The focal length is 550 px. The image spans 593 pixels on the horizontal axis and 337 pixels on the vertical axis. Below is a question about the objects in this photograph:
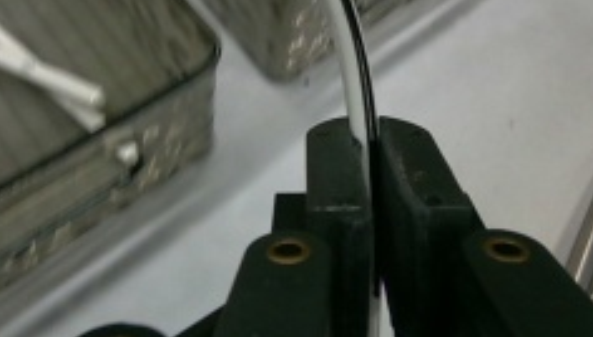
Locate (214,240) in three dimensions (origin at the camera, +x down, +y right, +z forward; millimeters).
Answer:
(28, -32, 221)

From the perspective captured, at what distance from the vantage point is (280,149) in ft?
0.778

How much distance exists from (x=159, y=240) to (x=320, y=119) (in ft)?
0.281

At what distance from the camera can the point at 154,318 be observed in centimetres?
21.0

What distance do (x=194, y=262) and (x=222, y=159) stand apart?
44 millimetres

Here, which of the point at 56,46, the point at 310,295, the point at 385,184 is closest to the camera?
the point at 310,295

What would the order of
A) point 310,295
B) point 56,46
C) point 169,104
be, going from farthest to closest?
point 56,46
point 169,104
point 310,295

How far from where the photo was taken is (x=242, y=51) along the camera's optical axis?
0.819 feet

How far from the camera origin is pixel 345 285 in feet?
0.263

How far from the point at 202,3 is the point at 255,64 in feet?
0.131

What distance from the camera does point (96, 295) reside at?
0.210 meters

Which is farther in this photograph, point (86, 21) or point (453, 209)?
point (86, 21)

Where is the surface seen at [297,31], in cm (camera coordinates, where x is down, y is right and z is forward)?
(-5.3, 0.1, 20.8)

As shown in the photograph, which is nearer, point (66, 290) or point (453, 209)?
point (453, 209)

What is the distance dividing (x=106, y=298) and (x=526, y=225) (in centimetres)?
17.7

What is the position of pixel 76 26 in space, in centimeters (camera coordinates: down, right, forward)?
(-6.4, -9.8, 24.2)

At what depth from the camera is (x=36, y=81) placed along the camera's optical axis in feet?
0.724

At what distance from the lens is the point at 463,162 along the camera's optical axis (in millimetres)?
246

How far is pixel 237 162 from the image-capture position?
0.233 m

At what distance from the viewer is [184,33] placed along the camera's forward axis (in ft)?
0.592

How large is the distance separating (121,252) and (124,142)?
0.066m

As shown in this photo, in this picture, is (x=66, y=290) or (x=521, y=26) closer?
(x=66, y=290)

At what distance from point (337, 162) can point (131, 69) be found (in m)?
0.172
